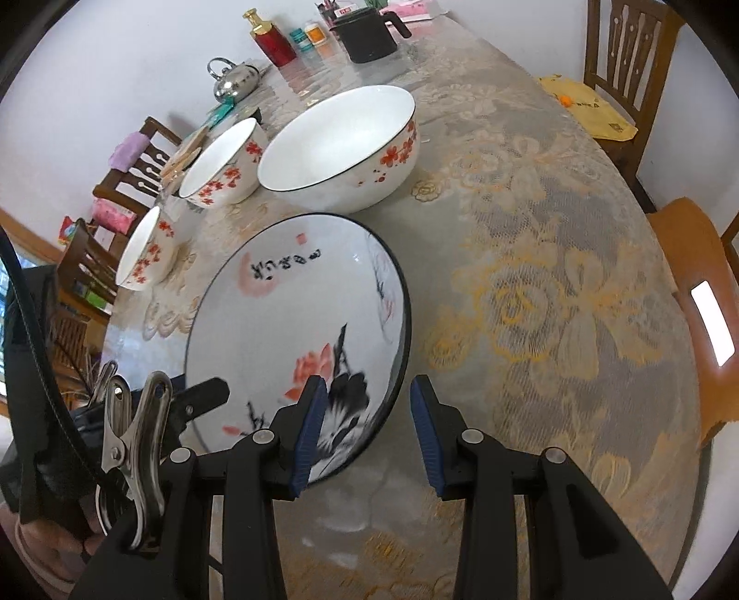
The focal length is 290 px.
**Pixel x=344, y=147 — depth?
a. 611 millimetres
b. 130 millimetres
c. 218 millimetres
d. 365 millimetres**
c. 218 millimetres

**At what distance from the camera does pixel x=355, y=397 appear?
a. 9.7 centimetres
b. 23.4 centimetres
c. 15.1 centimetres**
c. 15.1 centimetres

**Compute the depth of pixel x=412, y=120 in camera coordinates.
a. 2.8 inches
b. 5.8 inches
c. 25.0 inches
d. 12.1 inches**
b. 5.8 inches

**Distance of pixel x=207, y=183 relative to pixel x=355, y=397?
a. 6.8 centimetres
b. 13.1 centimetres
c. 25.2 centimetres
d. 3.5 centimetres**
c. 25.2 centimetres

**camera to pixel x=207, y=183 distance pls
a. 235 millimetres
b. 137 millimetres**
a. 235 millimetres

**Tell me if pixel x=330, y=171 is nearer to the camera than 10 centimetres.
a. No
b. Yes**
a. No

